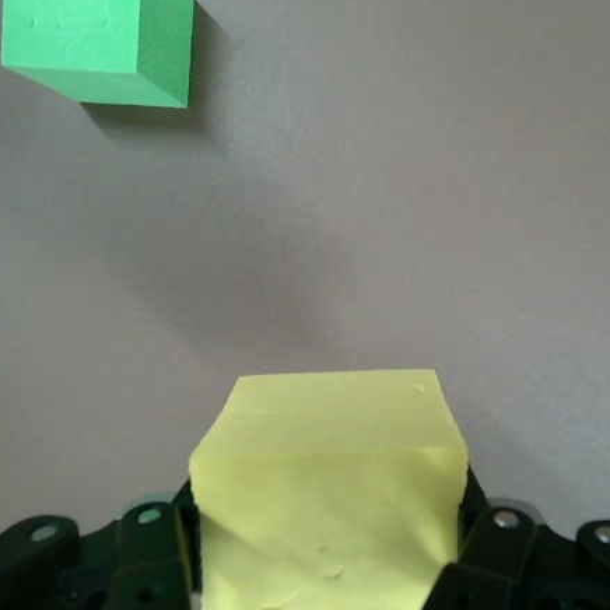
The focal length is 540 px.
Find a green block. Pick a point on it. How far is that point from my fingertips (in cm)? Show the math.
Where the fingertips would meet: at (338, 485), depth ≈ 16.4 cm
Green block: at (98, 11), depth ≈ 23.4 cm
Ahead = object depth - fingertip depth = 23.4 - 16.4 = 7.0 cm
Right of the fingertips ≈ -10.9 cm
Down from the fingertips ≈ -17.9 cm
Straight-line distance = √(ahead² + right² + down²) = √(7.0² + (-10.9)² + (-17.9)²) = 22.1 cm
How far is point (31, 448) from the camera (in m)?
0.31
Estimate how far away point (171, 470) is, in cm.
30.7
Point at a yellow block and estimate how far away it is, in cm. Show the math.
Position in the image: (329, 476)
Opposite edges: (193, 489), (463, 489)
Span in the image = 463 - 193 = 270 px
Physical span ≈ 6.2 cm
Distance from the camera = focal length × physical span / span in the image = 540 × 6.2 / 270 = 12.4 cm
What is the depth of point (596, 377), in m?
0.30
